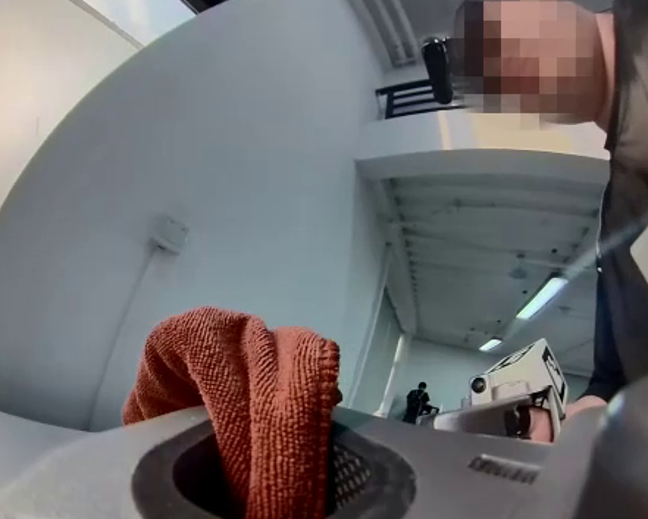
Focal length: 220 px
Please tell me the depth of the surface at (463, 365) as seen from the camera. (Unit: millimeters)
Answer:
It's roughly 4298 millimeters from the lens.
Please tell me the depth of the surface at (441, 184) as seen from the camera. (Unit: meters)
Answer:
That's 1.741 meters.
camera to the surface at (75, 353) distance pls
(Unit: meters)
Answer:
Roughly 0.254 meters.
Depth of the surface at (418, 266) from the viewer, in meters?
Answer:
2.882 meters or so.
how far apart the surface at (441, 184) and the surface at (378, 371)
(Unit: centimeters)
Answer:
Around 283.1 centimeters, point to point.
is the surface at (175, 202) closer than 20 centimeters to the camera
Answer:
No
